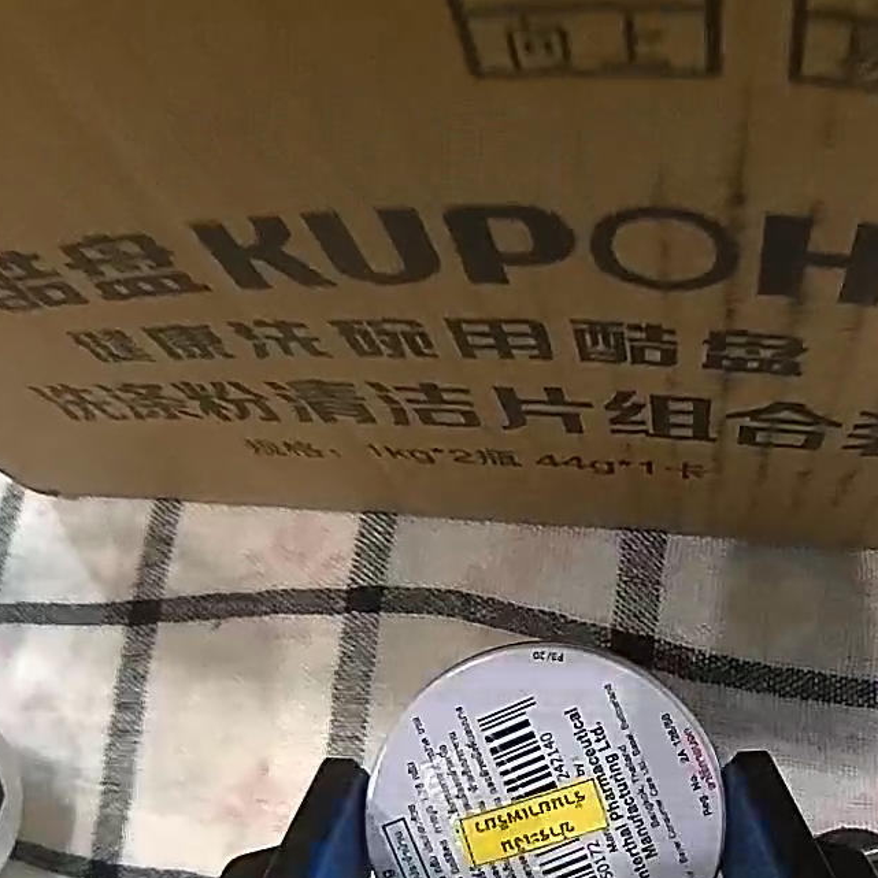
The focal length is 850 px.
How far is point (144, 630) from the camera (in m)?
0.166
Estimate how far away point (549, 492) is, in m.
0.135
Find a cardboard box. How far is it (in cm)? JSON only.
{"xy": [529, 95], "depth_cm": 5.2}
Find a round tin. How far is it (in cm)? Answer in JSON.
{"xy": [547, 822], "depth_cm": 10.1}
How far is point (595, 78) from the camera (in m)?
0.050
